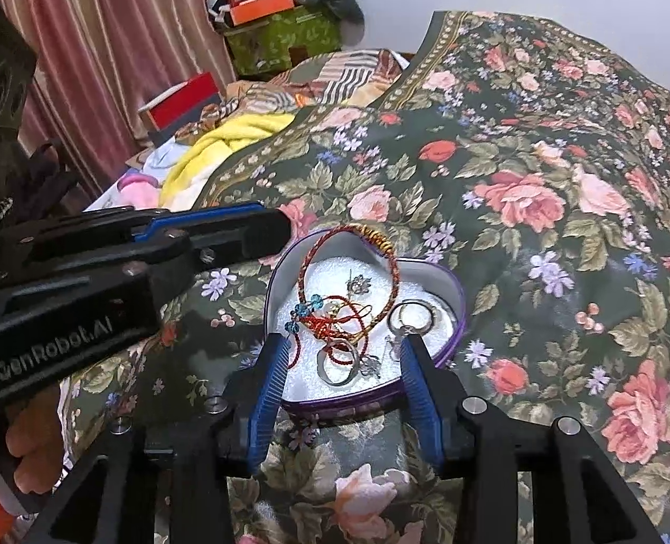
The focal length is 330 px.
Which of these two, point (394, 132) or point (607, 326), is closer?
point (607, 326)

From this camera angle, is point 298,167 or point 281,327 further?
point 298,167

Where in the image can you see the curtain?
[102,20]

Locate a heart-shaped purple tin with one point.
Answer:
(447, 331)

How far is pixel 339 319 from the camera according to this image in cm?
15.9

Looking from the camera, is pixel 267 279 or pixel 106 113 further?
pixel 106 113

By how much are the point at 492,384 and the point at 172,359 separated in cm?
18.5

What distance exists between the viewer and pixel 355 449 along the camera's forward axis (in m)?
0.142

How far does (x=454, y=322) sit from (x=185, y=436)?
120 millimetres

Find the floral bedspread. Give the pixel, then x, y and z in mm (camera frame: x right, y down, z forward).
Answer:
(536, 168), at (149, -76, 199)

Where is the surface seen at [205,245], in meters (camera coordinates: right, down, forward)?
(-0.042, -0.009, 0.099)

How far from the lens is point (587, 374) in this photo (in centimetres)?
12.9

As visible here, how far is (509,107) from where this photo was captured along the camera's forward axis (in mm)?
412

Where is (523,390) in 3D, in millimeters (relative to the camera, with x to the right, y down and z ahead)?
(99, 63, 143)

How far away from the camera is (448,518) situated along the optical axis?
0.110 meters

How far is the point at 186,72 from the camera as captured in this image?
135.6cm

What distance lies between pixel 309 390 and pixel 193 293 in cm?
11.9

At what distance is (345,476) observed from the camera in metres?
0.133

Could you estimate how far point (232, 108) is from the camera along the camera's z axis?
31.28 inches

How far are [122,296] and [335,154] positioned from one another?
246mm
